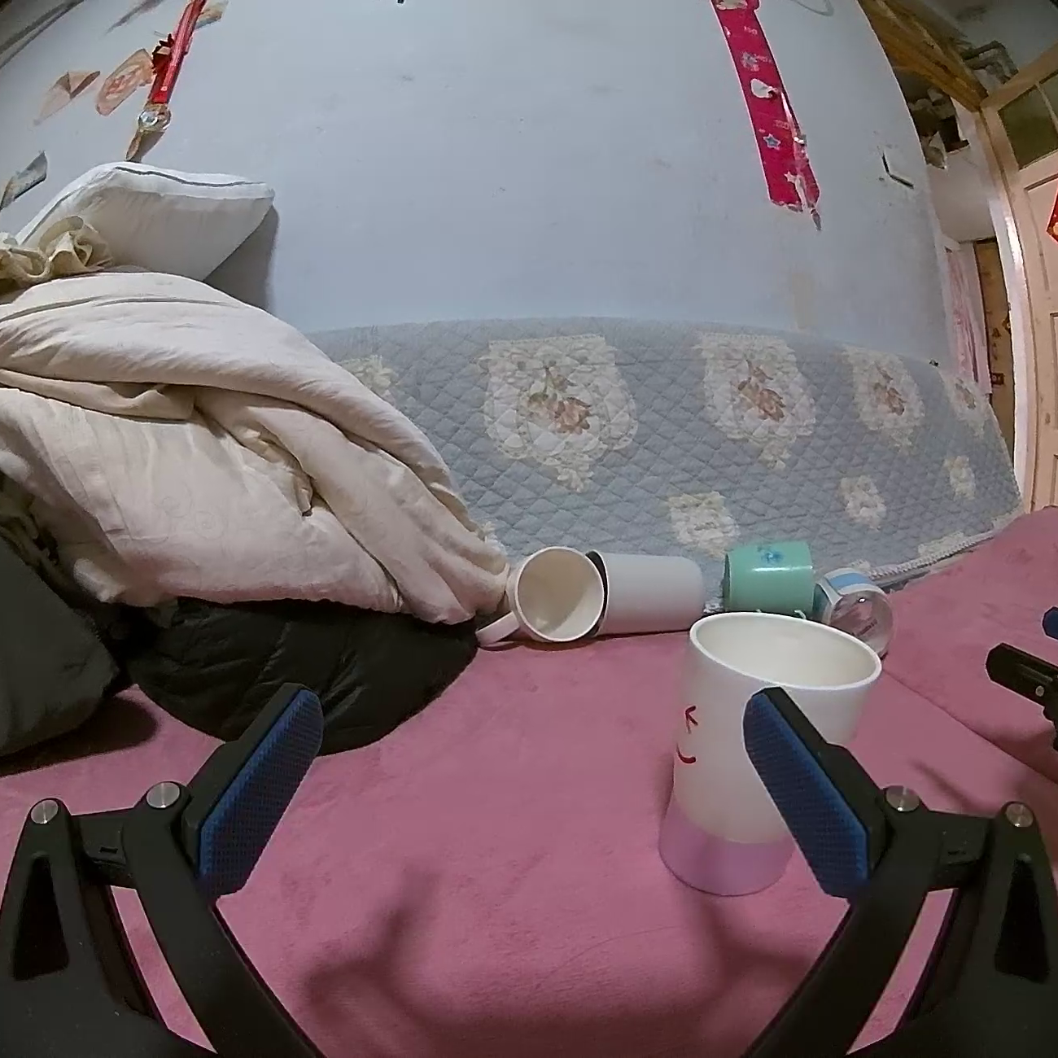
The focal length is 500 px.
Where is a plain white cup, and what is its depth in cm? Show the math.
Pixel: (556, 585)
Edge pixels: (538, 551), (541, 641)
Apparent size = sqrt((541 - 538)^2 + (641 - 551)^2) = 90 px
Physical size: about 7.7 cm
Distance from the camera = focal length * physical size / apparent size = 500 * 7.7 / 90 = 42.8 cm
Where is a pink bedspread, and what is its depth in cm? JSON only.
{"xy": [461, 887], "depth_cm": 17.0}
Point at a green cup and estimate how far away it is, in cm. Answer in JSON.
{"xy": [768, 578], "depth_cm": 45.7}
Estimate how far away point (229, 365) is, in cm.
27.0
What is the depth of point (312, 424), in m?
0.313
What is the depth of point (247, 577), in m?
0.244
